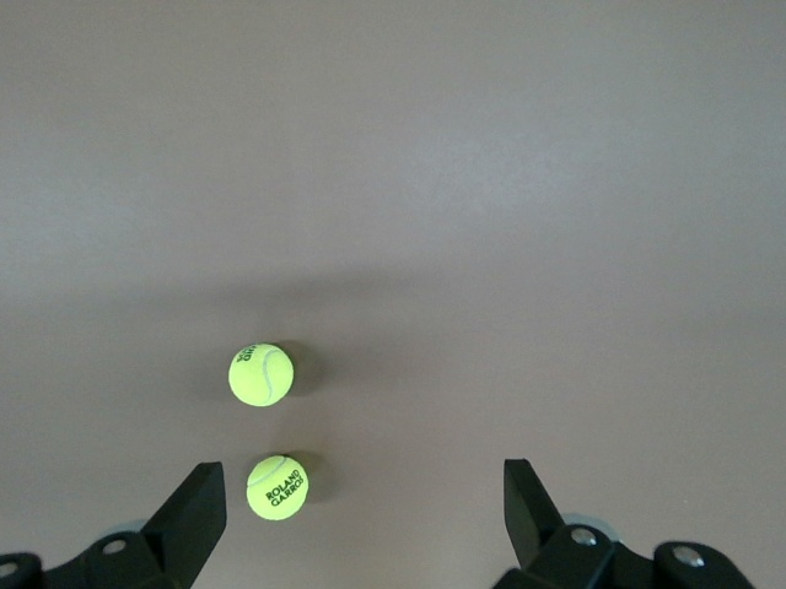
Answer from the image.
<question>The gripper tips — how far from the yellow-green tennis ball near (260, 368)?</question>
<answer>That's about 35 centimeters.</answer>
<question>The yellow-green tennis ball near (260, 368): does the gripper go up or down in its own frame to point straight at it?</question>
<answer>The gripper should go down.</answer>
